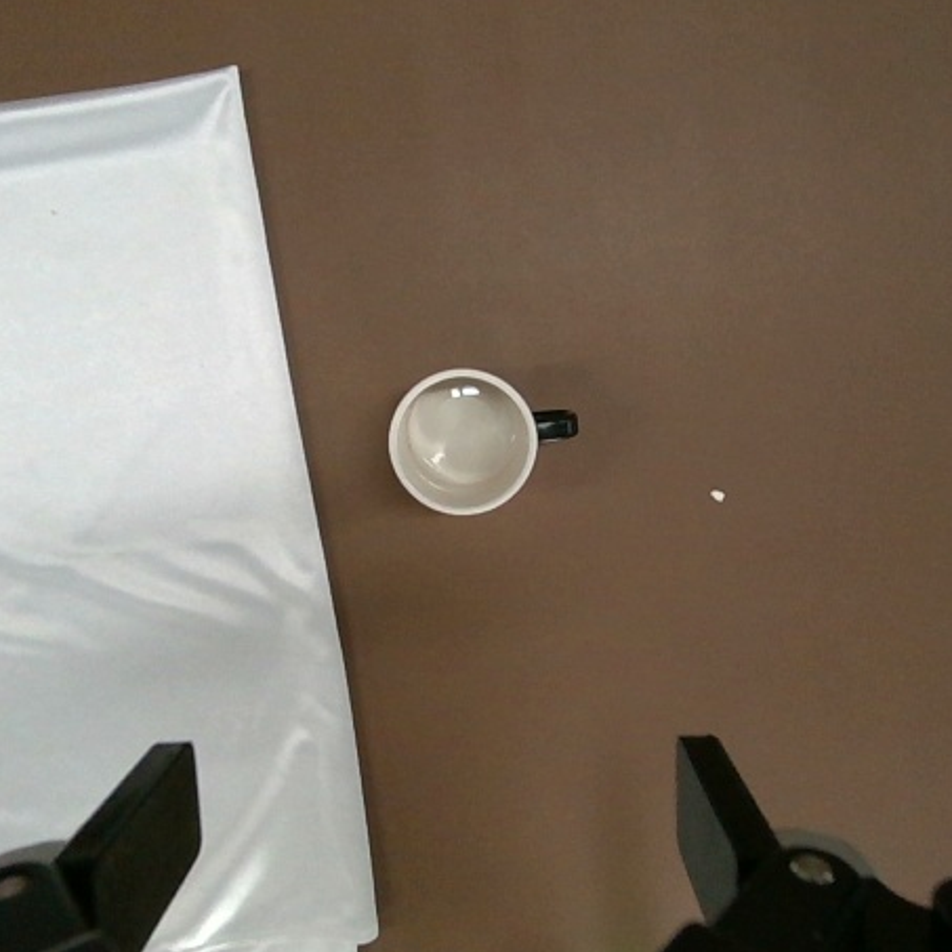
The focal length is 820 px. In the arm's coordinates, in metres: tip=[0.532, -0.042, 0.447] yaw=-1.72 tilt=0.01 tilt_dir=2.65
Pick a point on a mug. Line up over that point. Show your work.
Mug: at (467, 436)
Where the gripper would land: (473, 463)
Gap right in the image ≈ -0.004 m
Gap up in the image ≈ 0.020 m
Image right, in the arm's axes = (cos(yaw), sin(yaw)) = (cos(-1.72), sin(-1.72)) = (-0.149, -0.989)
Image up, in the arm's axes = (-sin(yaw), cos(yaw)) = (0.989, -0.149)
Move = gap right × image right + gap up × image up = -0.004 × (-0.149, -0.989) + 0.020 × (0.989, -0.149) = (0.020, 0.001) m
New position = tip + move = (0.532, -0.042) + (0.020, 0.001) = (0.552, -0.041) m
Distance to move = √(0.020² + 0.001²) = 0.02002 m
Lined up to begin with (within 0.02 m)? 0.02002 ≥ 0.02, so no
